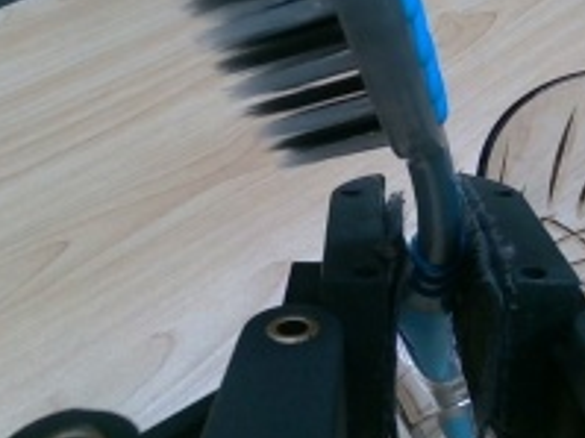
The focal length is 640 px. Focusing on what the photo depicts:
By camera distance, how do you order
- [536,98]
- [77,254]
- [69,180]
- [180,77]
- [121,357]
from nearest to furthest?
[536,98] < [121,357] < [77,254] < [69,180] < [180,77]

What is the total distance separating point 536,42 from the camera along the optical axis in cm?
30.1

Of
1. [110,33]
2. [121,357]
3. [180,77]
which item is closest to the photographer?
[121,357]

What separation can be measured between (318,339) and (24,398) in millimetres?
195

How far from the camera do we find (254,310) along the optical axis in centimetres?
24.0

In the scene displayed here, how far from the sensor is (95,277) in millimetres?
259

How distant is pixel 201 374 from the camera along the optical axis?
0.229 metres

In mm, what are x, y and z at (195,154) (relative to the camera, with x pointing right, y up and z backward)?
(-42, 29, -289)

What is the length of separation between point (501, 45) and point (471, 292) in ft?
0.815

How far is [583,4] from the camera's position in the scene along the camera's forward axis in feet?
1.024

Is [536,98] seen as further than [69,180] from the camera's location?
No

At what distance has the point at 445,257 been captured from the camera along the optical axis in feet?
0.302

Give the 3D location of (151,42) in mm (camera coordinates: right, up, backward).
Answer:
(-72, 92, -337)

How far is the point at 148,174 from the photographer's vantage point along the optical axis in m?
0.285

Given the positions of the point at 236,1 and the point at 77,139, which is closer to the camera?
the point at 236,1

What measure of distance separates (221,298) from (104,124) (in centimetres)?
11.4

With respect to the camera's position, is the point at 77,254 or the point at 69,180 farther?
the point at 69,180

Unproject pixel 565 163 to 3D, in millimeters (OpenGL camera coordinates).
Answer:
(79, 16, -177)

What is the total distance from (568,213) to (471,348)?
13.2 cm

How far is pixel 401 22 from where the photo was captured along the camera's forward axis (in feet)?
0.228

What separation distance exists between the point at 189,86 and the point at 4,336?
138mm

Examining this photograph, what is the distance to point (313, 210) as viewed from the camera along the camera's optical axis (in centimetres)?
26.3

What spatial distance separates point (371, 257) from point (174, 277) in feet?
0.587
